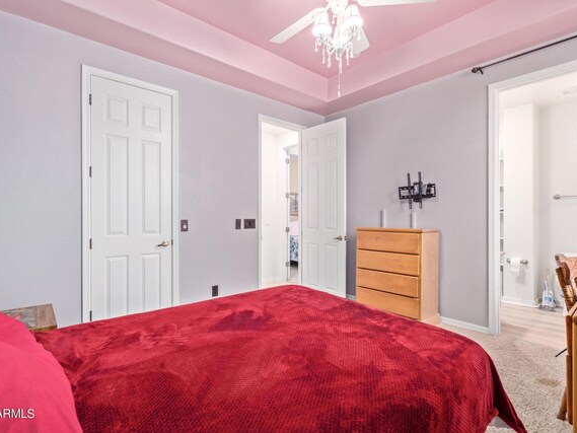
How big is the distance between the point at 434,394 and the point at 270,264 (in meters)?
4.50

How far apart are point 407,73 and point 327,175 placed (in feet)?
4.66

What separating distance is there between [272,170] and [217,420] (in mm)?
4906

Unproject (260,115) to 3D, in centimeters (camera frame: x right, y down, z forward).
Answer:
(-35, -124, 376)

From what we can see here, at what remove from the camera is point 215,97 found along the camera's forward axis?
3.37m

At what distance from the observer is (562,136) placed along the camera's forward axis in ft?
13.3

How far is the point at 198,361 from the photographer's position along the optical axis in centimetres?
104

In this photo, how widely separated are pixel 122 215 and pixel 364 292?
2602 millimetres

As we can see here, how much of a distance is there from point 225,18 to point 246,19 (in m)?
0.19

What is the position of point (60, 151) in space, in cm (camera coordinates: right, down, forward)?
(-182, -52, 246)

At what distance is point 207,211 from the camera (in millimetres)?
3323

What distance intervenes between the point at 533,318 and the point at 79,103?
503 cm

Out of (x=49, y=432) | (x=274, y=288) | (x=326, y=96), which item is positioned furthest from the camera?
(x=326, y=96)

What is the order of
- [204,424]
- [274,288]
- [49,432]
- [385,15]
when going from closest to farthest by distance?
1. [49,432]
2. [204,424]
3. [274,288]
4. [385,15]

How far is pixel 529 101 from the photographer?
13.1 ft

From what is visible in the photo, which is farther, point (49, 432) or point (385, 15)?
point (385, 15)

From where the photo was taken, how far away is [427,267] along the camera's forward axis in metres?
3.11

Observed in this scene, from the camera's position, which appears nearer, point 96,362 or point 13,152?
point 96,362

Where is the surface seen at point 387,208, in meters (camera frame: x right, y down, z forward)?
(1.21, -0.10, 3.74)

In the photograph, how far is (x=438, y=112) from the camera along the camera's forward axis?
3.30 m

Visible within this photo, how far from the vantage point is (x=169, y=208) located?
3.06 m

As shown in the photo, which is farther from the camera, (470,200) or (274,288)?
(470,200)

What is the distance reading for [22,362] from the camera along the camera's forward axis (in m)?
0.66
